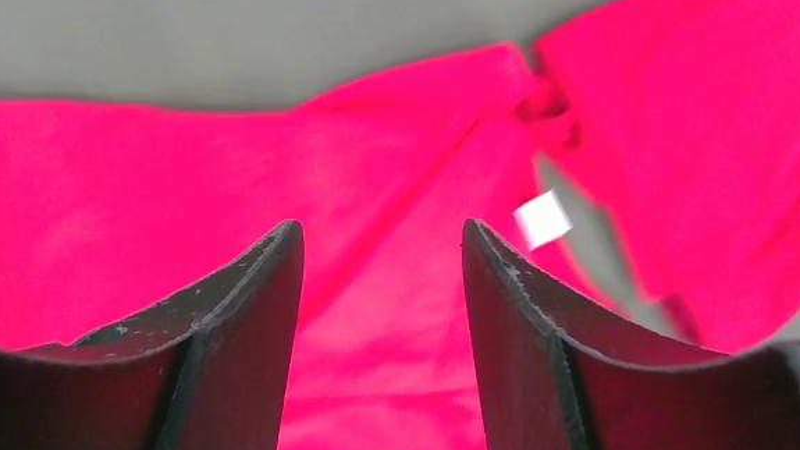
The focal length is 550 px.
Query: How wide is the white label at x=541, y=218 from the gripper's point of view (millimetres)?
Result: 27 millimeters.
Query: What depth would a depth sensor at the camera report for the white label at x=541, y=218 (millimetres)?
Result: 321 millimeters.
